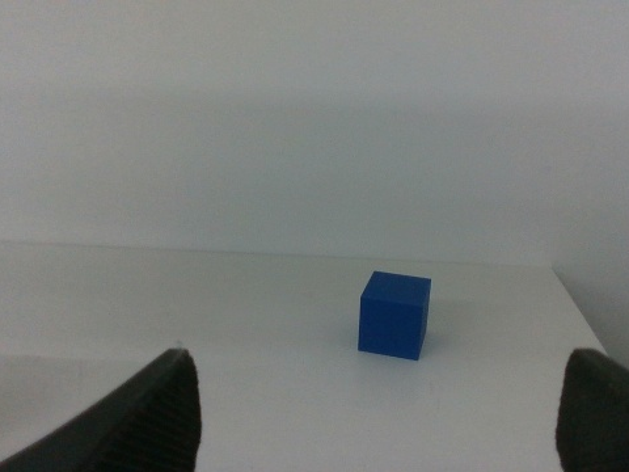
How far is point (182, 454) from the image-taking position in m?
0.110

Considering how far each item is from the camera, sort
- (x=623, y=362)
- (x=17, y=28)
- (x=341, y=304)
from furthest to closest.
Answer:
(x=623, y=362) > (x=17, y=28) > (x=341, y=304)

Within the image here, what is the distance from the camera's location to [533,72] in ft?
1.868

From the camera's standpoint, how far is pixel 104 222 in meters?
0.673

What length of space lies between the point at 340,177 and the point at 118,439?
553 mm

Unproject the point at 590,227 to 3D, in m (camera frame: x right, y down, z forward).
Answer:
(0.295, -0.009, 0.623)

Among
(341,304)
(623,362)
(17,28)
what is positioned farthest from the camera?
(623,362)

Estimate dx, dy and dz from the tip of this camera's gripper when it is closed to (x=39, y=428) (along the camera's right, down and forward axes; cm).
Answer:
(-19.2, 9.3, 27.8)

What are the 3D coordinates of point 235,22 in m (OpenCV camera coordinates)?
(-0.076, -0.205, 0.578)

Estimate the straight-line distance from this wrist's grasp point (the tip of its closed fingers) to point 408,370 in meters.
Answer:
0.355

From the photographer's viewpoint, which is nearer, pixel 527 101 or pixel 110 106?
pixel 527 101

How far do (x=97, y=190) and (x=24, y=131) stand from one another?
93 millimetres

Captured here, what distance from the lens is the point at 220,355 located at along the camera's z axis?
1.572 ft

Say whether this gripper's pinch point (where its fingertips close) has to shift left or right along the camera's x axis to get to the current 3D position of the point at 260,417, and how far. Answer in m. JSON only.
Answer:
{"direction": "left", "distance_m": 0.050}

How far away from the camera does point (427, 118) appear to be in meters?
0.595

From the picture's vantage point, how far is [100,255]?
662 mm

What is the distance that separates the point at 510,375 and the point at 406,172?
0.246 m

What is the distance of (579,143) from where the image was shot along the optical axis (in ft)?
1.938

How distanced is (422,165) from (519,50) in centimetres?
14.3

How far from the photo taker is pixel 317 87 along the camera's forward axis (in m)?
0.593

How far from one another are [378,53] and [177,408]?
0.521 m

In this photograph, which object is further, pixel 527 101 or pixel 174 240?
pixel 174 240

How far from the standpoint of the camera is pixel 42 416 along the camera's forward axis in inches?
16.07

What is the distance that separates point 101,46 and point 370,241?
0.338 meters

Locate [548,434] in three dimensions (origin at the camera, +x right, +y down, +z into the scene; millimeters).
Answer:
(157, 133, 393)

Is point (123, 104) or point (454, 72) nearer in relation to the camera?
point (454, 72)

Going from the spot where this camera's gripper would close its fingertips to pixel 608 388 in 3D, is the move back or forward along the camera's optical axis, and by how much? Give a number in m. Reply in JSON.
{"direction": "back", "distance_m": 0.022}
